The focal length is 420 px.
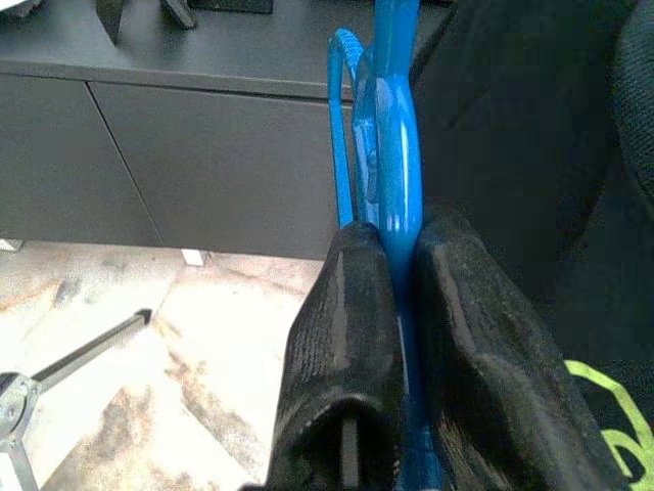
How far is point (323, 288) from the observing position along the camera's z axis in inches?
2.63

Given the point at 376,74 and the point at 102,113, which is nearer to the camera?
the point at 376,74

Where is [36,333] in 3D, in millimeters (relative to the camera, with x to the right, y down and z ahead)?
(-585, 181, 835)

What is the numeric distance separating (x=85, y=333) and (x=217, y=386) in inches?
11.58

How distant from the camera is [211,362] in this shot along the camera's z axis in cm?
83.5

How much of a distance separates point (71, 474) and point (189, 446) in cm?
19.7

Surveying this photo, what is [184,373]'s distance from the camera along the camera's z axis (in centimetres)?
82.0

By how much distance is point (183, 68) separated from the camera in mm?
417

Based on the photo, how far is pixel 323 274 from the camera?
2.80 inches

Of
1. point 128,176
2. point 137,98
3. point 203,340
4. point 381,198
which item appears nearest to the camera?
point 381,198

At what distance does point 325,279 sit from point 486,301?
0.083ft

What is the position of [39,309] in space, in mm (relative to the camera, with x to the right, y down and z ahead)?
(-597, 136, 861)

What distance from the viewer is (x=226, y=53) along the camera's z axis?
42.8 centimetres

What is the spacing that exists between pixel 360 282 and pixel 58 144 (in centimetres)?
58.1

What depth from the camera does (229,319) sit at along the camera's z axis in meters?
0.89

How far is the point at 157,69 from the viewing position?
0.41 metres

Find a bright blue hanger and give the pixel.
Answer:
[394, 153]

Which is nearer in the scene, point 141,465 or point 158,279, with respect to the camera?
point 141,465
